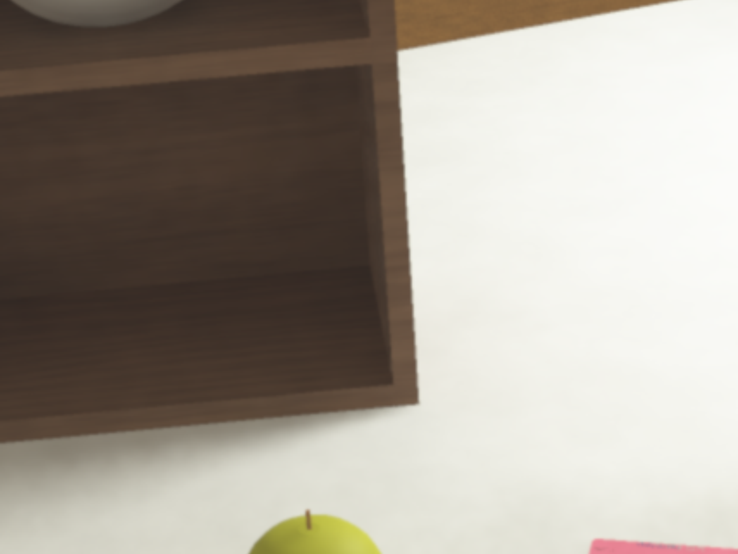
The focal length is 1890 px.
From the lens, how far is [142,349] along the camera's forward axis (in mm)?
1246

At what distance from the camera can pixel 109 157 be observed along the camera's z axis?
129.8 cm

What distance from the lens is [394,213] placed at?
1.131 m

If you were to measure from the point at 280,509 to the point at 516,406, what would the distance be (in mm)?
178

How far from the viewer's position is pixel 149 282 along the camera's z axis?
133.9cm

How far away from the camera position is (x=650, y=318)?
1275 mm

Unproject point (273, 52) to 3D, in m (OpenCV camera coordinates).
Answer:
(-0.055, -0.129, 1.085)

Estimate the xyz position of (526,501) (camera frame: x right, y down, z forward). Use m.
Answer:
(0.089, 0.126, 1.073)

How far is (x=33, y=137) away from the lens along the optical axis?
128.8cm

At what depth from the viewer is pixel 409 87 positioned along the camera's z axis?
174.6cm

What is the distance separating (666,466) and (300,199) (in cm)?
35.4

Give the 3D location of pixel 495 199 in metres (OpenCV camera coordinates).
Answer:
(0.099, -0.061, 1.484)

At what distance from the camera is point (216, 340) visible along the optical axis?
125.1cm

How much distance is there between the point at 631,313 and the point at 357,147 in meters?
0.219

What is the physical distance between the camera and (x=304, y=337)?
124.7 cm
